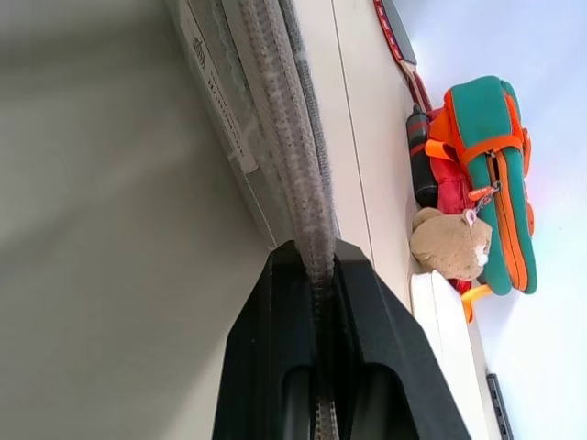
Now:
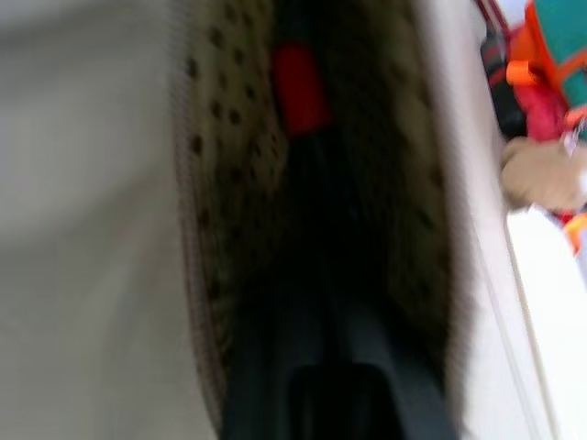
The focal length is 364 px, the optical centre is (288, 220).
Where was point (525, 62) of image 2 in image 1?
[440, 142]
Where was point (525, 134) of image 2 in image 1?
[435, 206]
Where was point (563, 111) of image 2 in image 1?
[467, 190]
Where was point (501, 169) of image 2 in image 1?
[412, 232]
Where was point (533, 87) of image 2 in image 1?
[445, 163]
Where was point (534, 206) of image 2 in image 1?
[435, 272]
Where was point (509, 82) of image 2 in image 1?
[427, 155]
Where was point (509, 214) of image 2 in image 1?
[413, 275]
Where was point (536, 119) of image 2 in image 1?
[445, 193]
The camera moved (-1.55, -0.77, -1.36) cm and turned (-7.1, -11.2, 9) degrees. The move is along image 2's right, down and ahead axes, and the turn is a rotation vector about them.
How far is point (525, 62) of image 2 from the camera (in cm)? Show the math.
Match in image 1: (440, 142)
Lens distortion: small
Without the rotation = (440, 142) rotated by (7.1, 11.2, -9) degrees = (520, 49)
Parallax in y = 49 − 62 = -13 px
Pixels from centre = 49 − 220 = -171 px
Depth = (focal length × move down − pixels from centre × move ahead) / parallax = (364 × (-0.77) − (-171) × (-1.36)) / (-13) = (-280.28 − 232.56) / (-13) = -512.84 / (-13) = 39.4 cm
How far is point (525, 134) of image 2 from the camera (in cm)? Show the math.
Match in image 1: (435, 206)
Lens distortion: small
Without the rotation = (435, 206) rotated by (7.1, 11.2, -9) degrees = (521, 124)
Parallax in y = 124 − 134 = -10 px
Pixels from centre = 124 − 220 = -96 px
Depth = (focal length × move down − pixels from centre × move ahead) / parallax = (364 × (-0.77) − (-96) × (-1.36)) / (-10) = (-280.28 − 130.56) / (-10) = -410.84 / (-10) = 41.1 cm
